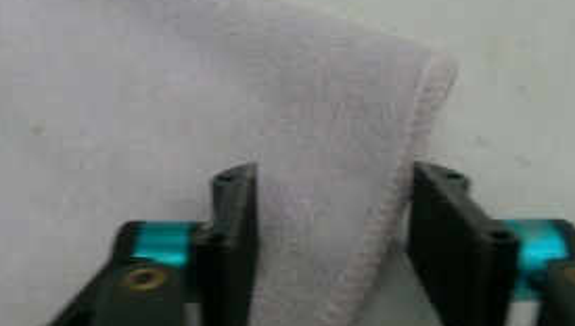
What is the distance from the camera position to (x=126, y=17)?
0.480 feet

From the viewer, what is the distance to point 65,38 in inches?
5.65

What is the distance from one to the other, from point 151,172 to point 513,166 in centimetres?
9.2

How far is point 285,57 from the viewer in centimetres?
12.4

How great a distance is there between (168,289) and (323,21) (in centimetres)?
9.0

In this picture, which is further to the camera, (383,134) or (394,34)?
(394,34)

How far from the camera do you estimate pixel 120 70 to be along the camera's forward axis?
0.439 ft

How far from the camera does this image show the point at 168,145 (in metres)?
0.12

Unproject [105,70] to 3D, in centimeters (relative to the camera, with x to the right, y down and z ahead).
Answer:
(-5.3, -2.7, 13.4)

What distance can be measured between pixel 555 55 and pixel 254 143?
0.09m

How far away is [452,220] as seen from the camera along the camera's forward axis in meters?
0.08

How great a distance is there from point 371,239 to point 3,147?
0.325 ft

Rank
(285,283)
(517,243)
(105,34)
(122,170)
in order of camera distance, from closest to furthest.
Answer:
(517,243), (285,283), (122,170), (105,34)

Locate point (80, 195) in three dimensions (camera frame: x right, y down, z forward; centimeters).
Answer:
(-5.0, 0.8, 11.0)

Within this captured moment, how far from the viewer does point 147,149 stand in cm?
11.8

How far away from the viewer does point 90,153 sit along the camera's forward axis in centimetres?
11.8

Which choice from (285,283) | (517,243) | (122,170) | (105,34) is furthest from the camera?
(105,34)

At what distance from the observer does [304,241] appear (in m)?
0.10

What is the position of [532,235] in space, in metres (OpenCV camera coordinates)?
(0.041, 0.012, 0.076)

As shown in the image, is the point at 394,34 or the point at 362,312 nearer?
the point at 362,312

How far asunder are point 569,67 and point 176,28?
115 millimetres

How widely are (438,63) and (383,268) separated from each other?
2.21 inches

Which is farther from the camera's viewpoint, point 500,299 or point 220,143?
point 220,143
